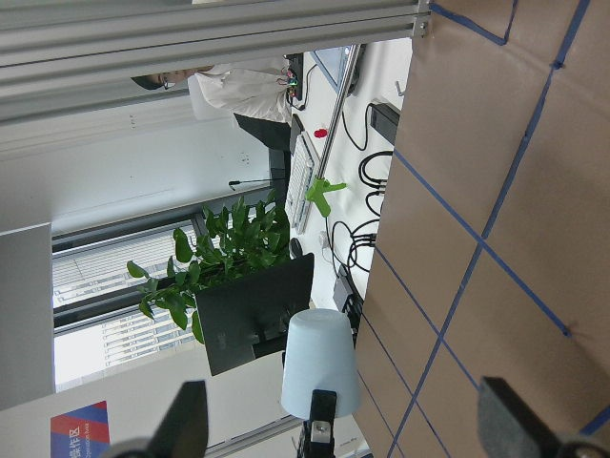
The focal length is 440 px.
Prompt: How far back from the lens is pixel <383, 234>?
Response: 88.8 centimeters

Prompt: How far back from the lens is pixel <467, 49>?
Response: 54.4 centimeters

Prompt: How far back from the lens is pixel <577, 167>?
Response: 45.0 centimeters

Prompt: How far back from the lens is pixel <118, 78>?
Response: 48.6 centimeters

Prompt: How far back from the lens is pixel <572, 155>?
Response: 45.1 centimeters

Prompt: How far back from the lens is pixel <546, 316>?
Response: 54.2 centimeters

